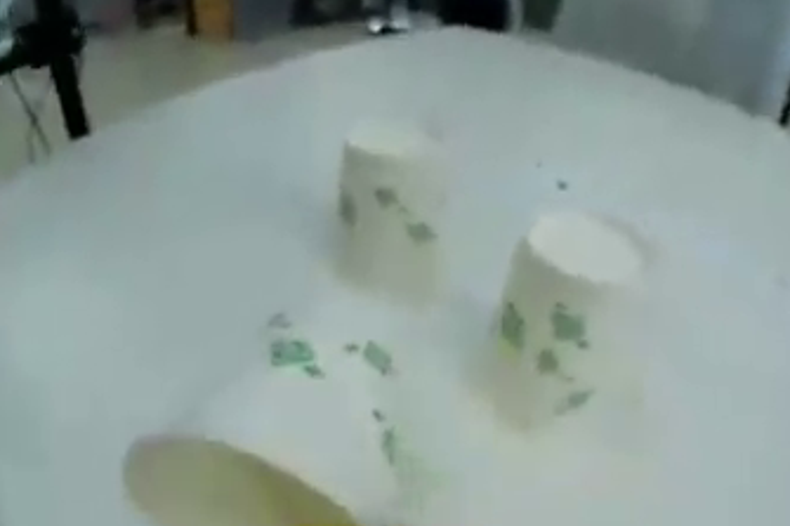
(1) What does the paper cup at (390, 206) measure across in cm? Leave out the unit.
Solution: 5.4
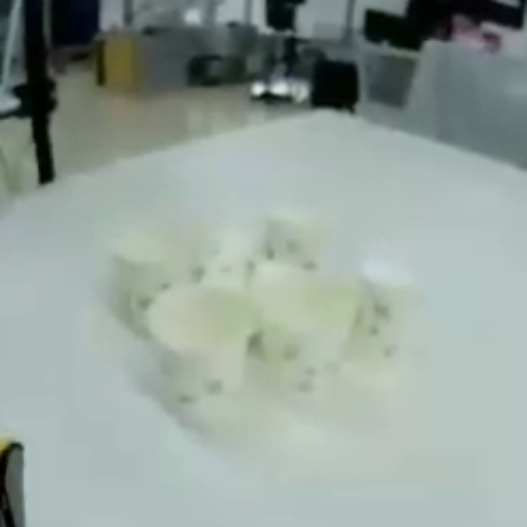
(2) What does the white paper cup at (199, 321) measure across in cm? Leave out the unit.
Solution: 5.9
